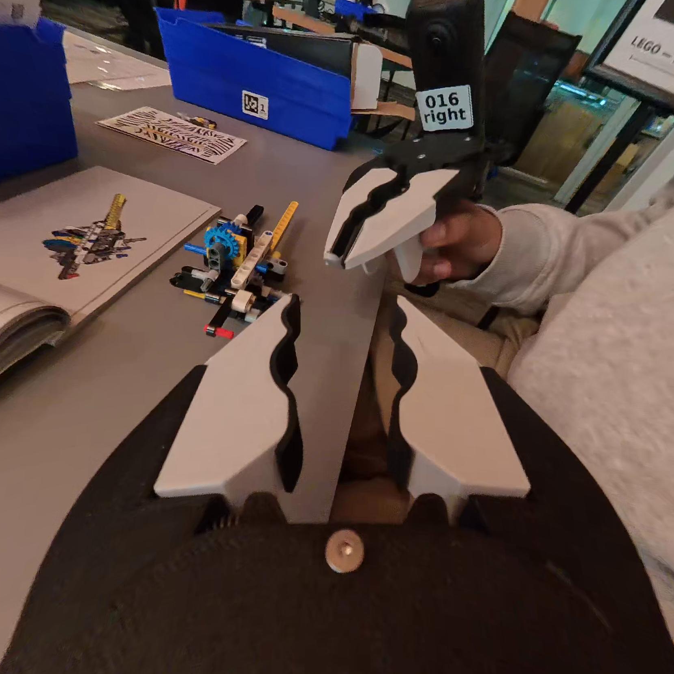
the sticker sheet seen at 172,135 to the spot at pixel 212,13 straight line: 13.0 inches
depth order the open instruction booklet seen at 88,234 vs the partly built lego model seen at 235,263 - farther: The open instruction booklet
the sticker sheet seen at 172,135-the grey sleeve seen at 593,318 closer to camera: The grey sleeve
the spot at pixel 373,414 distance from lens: 8.6 inches
